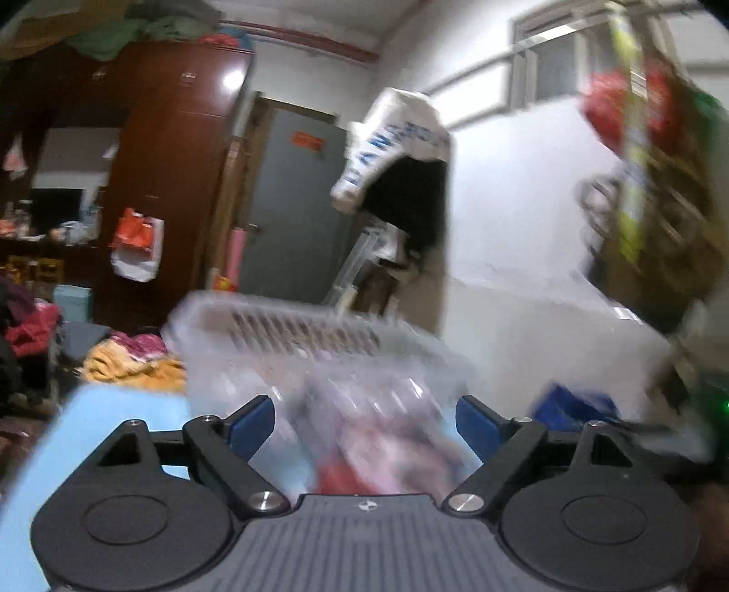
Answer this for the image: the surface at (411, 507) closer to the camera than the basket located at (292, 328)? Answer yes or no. yes
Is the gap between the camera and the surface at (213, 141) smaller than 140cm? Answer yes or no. no
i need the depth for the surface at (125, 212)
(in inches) 69.8in
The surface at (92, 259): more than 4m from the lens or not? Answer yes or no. no
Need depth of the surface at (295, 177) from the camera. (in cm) 245.1cm
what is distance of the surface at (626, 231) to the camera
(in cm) 40.9cm
